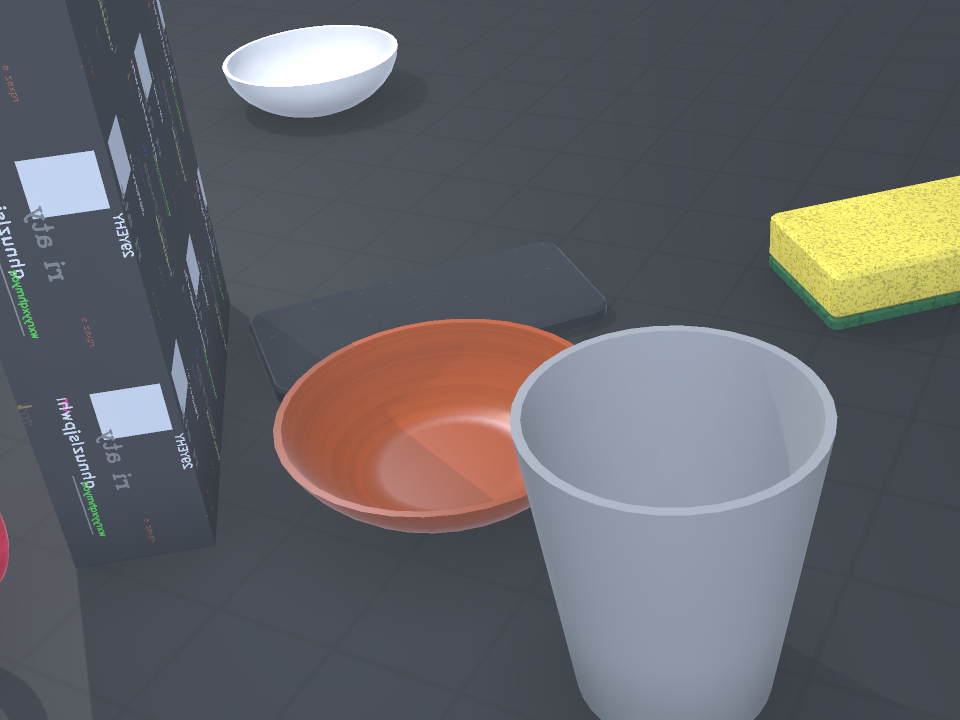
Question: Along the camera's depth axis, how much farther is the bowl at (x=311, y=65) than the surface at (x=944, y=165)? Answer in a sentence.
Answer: From the camera, the bowl at (x=311, y=65) is more distant than the surface at (x=944, y=165) by 20.0 cm.

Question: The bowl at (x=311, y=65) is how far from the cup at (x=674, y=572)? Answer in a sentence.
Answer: The real-world distance between the cup at (x=674, y=572) and the bowl at (x=311, y=65) is approximately 64.5 cm.

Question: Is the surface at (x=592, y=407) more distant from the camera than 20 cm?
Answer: yes

